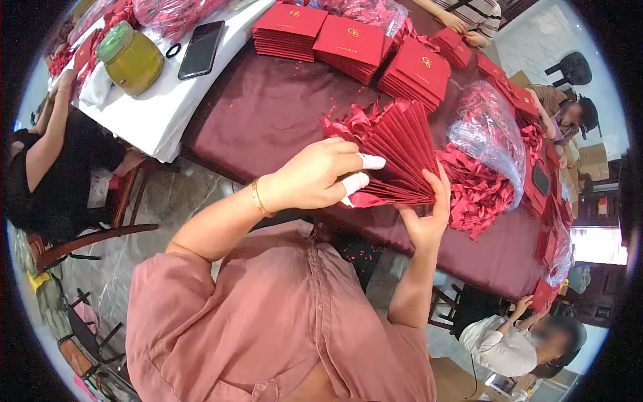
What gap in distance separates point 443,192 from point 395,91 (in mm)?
264

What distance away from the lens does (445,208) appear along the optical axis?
268 millimetres

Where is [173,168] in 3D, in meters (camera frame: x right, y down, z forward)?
(-0.891, -0.190, 0.997)

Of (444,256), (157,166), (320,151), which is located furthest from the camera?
(157,166)

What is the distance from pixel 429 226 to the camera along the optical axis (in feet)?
0.92

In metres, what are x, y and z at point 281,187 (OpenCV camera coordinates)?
(-0.048, -0.015, 0.242)

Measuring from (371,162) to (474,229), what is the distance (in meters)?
0.42

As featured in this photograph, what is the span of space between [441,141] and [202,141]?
561 mm

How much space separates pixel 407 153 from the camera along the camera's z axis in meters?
0.28

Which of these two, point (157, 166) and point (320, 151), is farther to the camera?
point (157, 166)

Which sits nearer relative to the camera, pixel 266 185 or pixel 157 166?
pixel 266 185

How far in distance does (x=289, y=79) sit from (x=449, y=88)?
0.47 metres

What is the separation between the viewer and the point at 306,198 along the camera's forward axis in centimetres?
24.1

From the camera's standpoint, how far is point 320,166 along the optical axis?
0.23 metres

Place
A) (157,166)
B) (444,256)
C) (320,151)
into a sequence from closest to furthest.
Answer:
(320,151)
(444,256)
(157,166)

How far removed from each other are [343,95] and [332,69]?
0.08 metres

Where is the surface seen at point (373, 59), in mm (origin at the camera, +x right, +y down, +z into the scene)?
(106, -286, 335)

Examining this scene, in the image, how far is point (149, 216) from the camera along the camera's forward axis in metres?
0.96

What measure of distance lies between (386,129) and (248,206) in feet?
0.70

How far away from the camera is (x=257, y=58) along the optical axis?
37.5 cm

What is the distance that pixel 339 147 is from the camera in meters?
0.24

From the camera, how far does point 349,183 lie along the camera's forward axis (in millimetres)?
244

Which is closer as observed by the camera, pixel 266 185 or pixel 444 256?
pixel 266 185
